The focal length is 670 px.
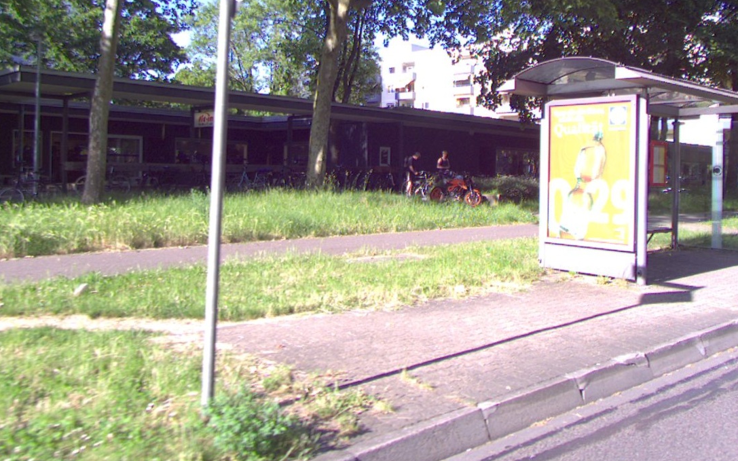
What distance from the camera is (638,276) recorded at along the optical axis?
28.3ft

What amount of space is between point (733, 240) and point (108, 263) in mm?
11025

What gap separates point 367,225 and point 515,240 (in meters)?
2.99

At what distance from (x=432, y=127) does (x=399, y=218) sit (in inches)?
814

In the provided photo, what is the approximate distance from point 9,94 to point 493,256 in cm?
1989

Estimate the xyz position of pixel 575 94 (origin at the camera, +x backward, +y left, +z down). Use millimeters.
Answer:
(-9603, -2960, -1878)

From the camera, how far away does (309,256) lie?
28.8ft

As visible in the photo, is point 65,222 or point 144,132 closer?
point 65,222

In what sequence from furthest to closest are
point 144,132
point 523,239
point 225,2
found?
point 144,132 → point 523,239 → point 225,2

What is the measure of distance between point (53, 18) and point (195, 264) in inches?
1756

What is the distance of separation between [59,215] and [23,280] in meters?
3.08

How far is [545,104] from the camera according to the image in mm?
9147

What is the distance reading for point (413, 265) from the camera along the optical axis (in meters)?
8.46

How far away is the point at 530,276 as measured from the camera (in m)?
8.29

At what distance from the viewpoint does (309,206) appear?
15.2 metres

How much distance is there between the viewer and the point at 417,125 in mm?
33323

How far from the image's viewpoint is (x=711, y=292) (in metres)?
7.81

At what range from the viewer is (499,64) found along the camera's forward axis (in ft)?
92.6

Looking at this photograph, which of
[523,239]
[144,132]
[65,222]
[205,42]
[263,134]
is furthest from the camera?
[205,42]

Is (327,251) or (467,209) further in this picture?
(467,209)

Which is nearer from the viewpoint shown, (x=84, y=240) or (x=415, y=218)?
(x=84, y=240)

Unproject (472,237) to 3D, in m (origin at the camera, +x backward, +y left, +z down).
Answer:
(-11.56, -1.76, 0.10)

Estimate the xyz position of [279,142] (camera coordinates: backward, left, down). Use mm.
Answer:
(-39126, 5240, -4958)
